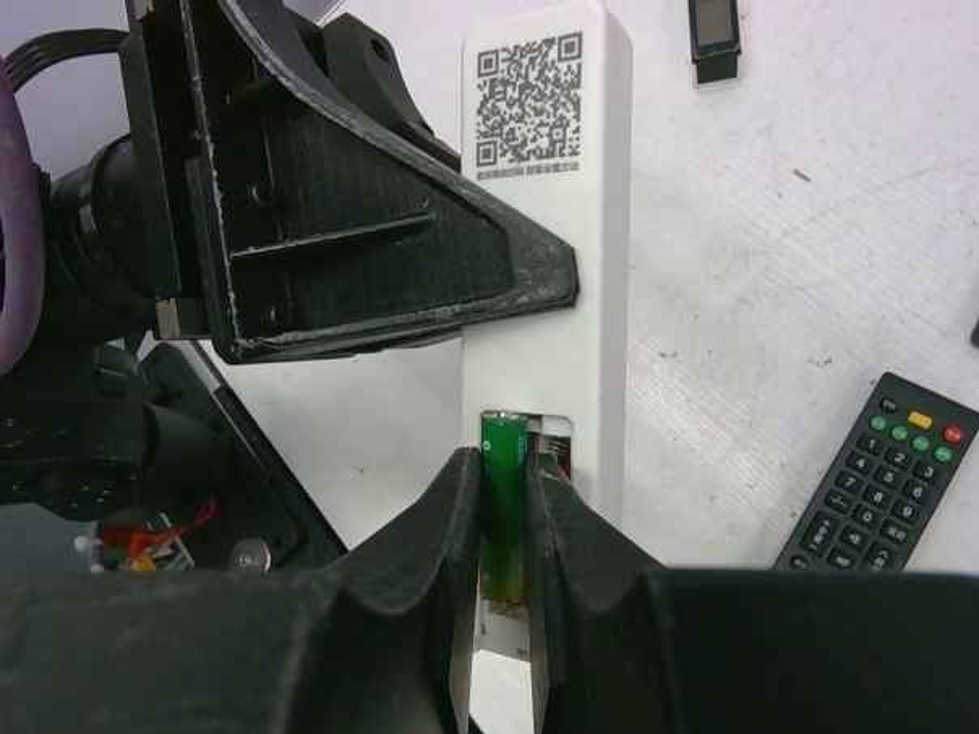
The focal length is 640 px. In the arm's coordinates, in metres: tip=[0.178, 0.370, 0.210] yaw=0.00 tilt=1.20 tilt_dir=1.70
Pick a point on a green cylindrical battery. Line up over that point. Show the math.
Green cylindrical battery: at (506, 430)
Going straight down, the gripper lands at: (502, 467)
Error right in the image ≈ 0.005 m
Error up in the image ≈ 0.006 m
Image right, in the arm's axes = (cos(yaw), sin(yaw)) = (cos(0.00), sin(0.00)) = (1.000, 0.000)
Image up, in the arm's axes = (-sin(yaw), cos(yaw)) = (0.000, 1.000)
Move = error right · image right + error up · image up = 0.005 · (1.000, 0.000) + 0.006 · (0.000, 1.000) = (0.005, 0.006) m
New position = tip + move = (0.178, 0.370) + (0.005, 0.006) = (0.183, 0.376) m
Length of the move = √(0.005² + 0.006²) = 0.008 m
Lined up before the move (within 0.02 m)? 0.008 < 0.02, so yes
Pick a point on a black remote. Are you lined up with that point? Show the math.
Black remote: at (869, 511)
Going straight down, the gripper lands at: (502, 467)
Error right in the image ≈ 0.113 m
Error up in the image ≈ 0.008 m, ignoring height (the point only appears below the landing spot because of the viewpoint)
Image right, in the arm's axes = (cos(yaw), sin(yaw)) = (cos(0.00), sin(0.00)) = (1.000, 0.000)
Image up, in the arm's axes = (-sin(yaw), cos(yaw)) = (0.000, 1.000)
Move = error right · image right + error up · image up = 0.113 · (1.000, 0.000) + 0.008 · (0.000, 1.000) = (0.113, 0.008) m
New position = tip + move = (0.178, 0.370) + (0.113, 0.008) = (0.291, 0.378) m
Length of the move = √(0.113² + 0.008²) = 0.113 m
Lined up (within 0.02 m)? 0.113 ≥ 0.02, so no
